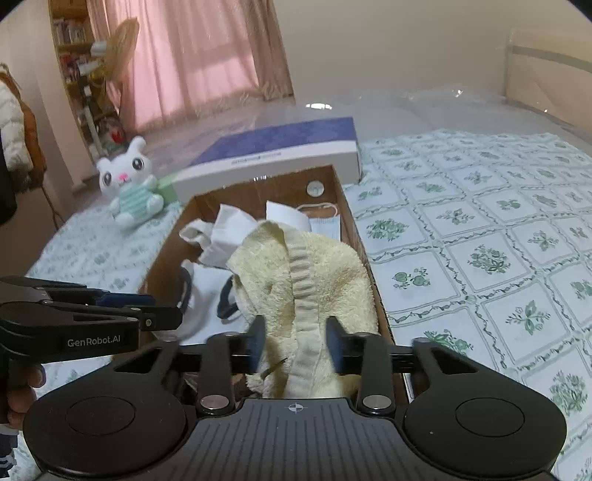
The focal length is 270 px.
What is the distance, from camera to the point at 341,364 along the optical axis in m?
0.091

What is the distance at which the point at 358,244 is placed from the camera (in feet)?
0.790

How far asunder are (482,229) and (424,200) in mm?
99

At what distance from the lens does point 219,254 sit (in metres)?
0.299

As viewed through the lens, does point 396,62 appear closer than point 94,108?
Yes

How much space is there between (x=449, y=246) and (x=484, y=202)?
127 mm

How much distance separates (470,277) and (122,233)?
0.609 metres

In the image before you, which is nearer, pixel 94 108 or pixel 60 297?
pixel 60 297

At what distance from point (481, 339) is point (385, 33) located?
1.350m

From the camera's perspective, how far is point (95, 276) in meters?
0.403

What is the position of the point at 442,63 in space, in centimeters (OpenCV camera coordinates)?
(73.7, -96.0, 99.1)

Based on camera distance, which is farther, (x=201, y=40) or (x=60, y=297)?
(x=201, y=40)

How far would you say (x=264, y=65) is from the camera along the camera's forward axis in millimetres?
1577

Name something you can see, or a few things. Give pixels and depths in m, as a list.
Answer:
- pale yellow towel (315, 274): 0.199 m

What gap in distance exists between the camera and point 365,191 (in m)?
0.412

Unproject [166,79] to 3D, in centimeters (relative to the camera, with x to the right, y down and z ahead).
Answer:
(-97.2, -133.4, 162.4)

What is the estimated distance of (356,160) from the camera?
419mm

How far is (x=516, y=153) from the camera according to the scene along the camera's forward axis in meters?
0.447
